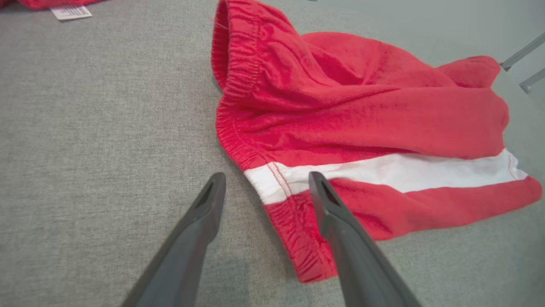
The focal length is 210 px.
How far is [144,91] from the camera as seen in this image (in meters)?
0.146

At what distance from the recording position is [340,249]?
0.070 metres

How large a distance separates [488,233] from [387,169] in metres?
0.140

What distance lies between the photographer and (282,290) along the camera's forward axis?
12.2cm

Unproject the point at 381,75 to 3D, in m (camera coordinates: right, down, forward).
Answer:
(0.103, -0.083, 0.194)

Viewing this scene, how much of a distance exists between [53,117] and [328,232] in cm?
17.2

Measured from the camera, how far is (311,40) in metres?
0.188

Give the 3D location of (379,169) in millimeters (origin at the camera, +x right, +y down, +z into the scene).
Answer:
(82, 5, 159)

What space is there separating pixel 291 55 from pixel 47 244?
0.547 ft

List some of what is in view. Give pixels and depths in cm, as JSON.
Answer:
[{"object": "garment", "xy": [362, 119], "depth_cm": 15.7}]

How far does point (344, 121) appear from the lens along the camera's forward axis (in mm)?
154

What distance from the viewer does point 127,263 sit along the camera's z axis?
0.343ft

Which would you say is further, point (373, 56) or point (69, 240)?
point (373, 56)

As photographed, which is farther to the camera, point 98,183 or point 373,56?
point 373,56

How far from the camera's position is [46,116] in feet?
0.397

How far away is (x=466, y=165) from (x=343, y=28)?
229mm

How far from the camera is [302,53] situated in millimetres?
132

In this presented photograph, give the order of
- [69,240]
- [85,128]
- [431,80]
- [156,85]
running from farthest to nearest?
[431,80]
[156,85]
[85,128]
[69,240]
